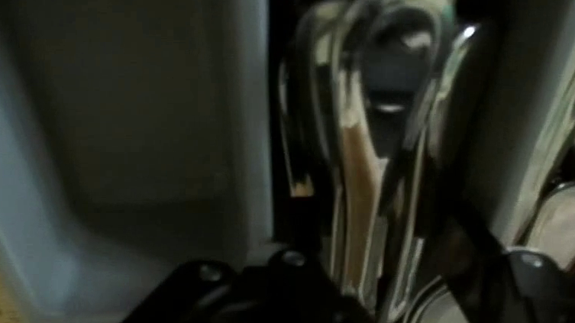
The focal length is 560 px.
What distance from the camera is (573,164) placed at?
175mm

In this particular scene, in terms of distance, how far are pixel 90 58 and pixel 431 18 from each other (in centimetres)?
8.9

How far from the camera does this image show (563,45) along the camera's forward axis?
0.117 m

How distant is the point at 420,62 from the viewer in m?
0.121

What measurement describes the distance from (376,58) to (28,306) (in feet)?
0.359

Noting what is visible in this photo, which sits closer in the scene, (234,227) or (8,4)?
(8,4)

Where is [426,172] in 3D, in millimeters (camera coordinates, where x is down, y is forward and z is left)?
(3, 148, -36)

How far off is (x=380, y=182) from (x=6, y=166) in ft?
0.299

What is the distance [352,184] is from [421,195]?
0.023 m

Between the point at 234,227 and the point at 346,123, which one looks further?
the point at 234,227

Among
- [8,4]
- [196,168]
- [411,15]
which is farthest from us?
[196,168]

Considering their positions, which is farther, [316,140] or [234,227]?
[234,227]

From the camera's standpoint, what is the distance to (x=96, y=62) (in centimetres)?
15.0

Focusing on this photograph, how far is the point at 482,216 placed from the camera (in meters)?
0.154

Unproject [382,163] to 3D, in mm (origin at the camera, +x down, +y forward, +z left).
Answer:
(0, 137, -23)

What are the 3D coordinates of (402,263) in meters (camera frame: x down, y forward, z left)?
(0.031, 0.167, -0.034)

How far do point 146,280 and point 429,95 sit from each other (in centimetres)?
9.5

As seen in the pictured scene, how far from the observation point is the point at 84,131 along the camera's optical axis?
0.164 metres

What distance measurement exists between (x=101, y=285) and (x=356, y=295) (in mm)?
75

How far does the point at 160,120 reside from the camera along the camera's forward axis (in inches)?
6.46

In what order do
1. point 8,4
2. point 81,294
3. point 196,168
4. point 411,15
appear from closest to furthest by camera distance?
point 411,15, point 8,4, point 81,294, point 196,168

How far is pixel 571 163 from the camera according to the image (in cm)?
17.4

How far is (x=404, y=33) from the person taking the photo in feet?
0.383
